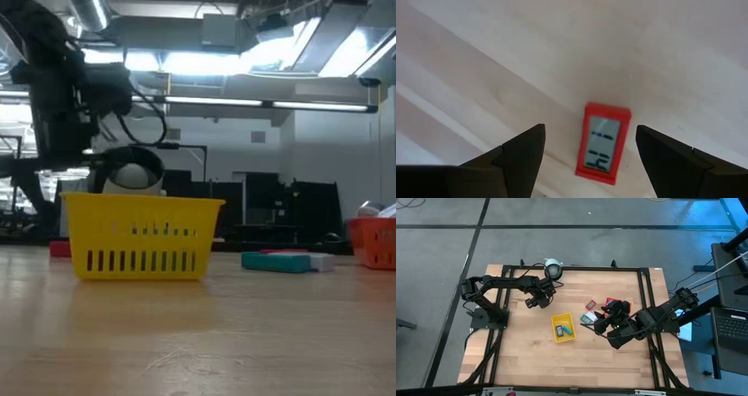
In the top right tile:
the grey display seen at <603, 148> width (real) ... 2.1 cm
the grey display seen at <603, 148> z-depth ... 14.4 cm
